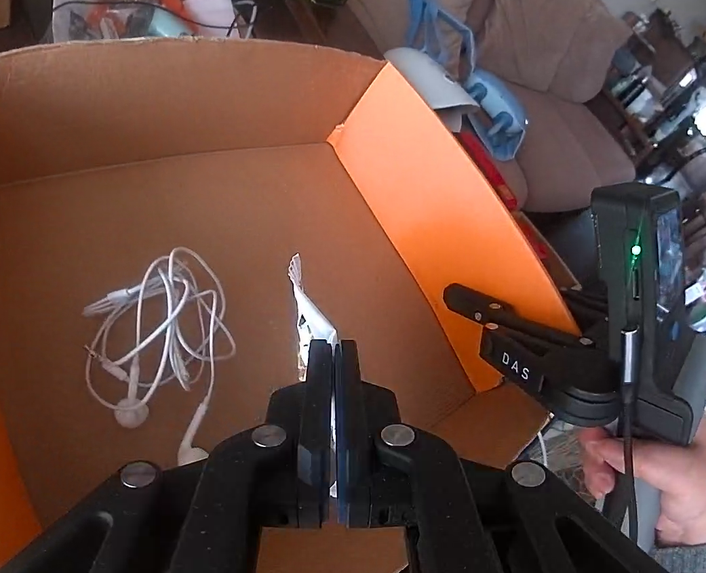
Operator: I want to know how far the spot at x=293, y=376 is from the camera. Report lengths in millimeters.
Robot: approximately 228 mm
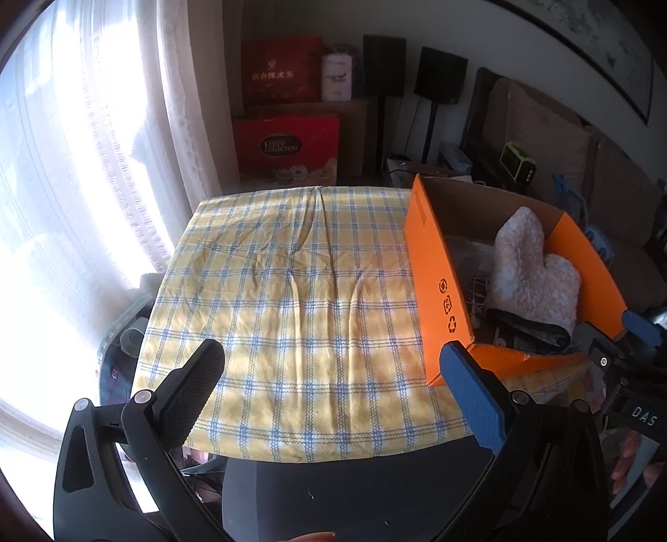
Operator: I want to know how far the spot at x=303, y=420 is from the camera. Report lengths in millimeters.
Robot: approximately 197 mm
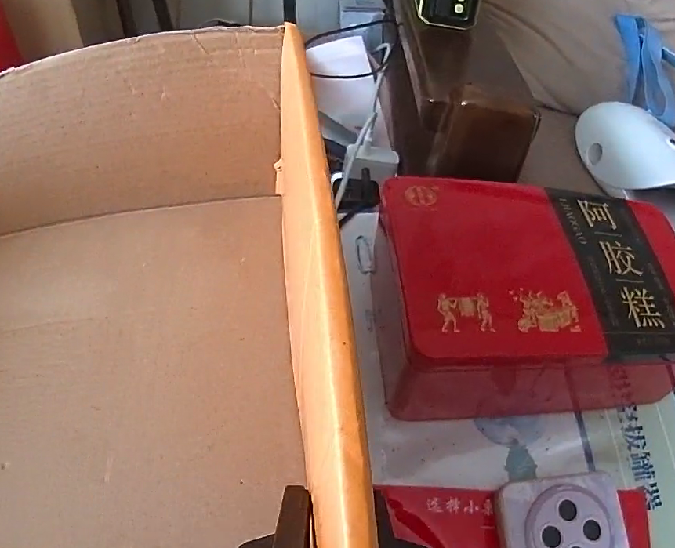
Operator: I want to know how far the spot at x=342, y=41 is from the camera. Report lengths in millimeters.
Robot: approximately 680 mm
